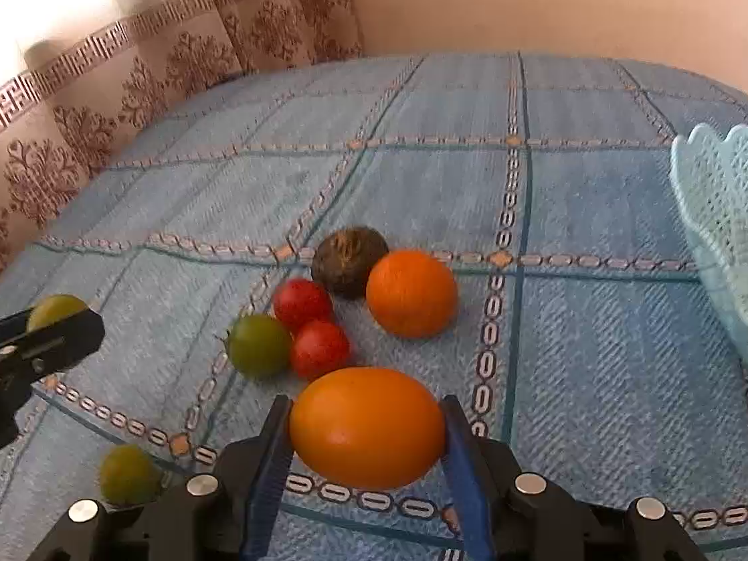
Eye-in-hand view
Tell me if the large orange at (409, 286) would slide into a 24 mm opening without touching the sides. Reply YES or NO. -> NO
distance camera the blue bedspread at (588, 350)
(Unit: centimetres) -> 15.5 cm
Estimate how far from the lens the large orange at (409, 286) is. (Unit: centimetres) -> 16.2 cm
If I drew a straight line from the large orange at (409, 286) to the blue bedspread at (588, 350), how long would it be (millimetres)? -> 82 mm
